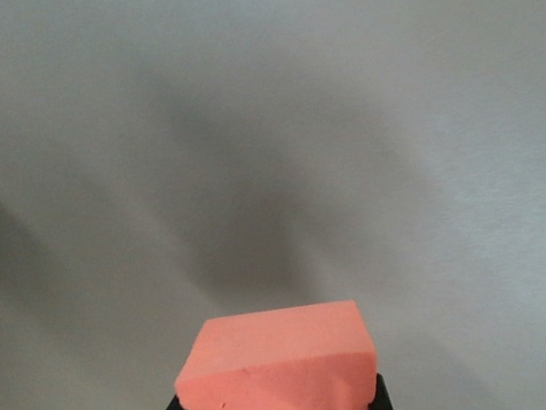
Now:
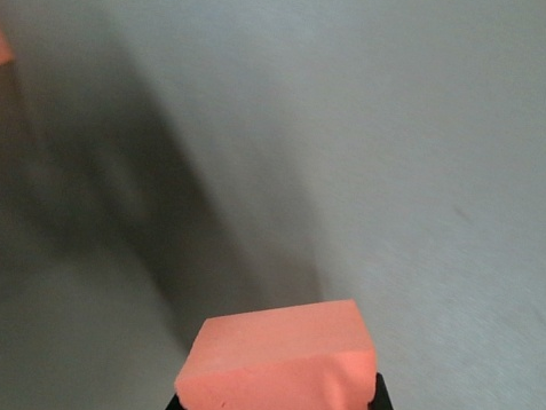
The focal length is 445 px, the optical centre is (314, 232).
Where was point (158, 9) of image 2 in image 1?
out of view
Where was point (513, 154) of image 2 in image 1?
[140, 77]
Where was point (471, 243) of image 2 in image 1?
[139, 153]
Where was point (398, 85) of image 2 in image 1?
[50, 59]
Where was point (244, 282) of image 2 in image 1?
[17, 232]
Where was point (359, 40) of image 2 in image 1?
[14, 38]
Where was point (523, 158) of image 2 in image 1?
[148, 77]
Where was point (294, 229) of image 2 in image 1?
[30, 186]
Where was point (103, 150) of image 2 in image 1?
out of view
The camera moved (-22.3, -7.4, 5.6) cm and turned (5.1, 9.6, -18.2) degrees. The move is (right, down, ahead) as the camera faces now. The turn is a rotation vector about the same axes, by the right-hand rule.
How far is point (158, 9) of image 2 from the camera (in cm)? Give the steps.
Match in image 1: out of view, so can't triangulate
Depth ≈ 21.9 cm
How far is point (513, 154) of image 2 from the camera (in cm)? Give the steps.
Match in image 1: (140, 77)
Lens distortion: small
Without the rotation = (140, 77) rotated by (-5.1, -9.6, 18.2) degrees = (112, 50)
Disparity in x = 112 - 513 = -401 px
Pixels from centre = 112 - 314 = -202 px
Depth = (focal length * move right - pixels from centre * move ahead) / disparity = (445 * (-22.3) - (-202) * 5.6) / (-401) = (-9923.5 - (-1131.2)) / (-401) = -8792.3 / (-401) = 21.9 cm
